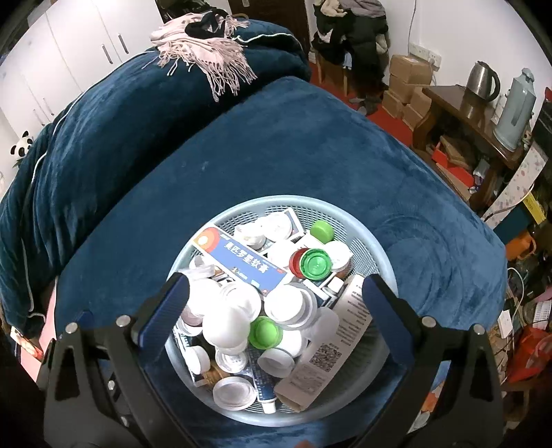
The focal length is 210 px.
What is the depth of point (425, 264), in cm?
22.2
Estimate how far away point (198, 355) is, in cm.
15.7
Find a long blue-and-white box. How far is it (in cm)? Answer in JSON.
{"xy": [241, 258], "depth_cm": 20.4}
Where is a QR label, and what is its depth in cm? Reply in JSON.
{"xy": [328, 351], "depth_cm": 14.6}
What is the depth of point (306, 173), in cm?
36.5
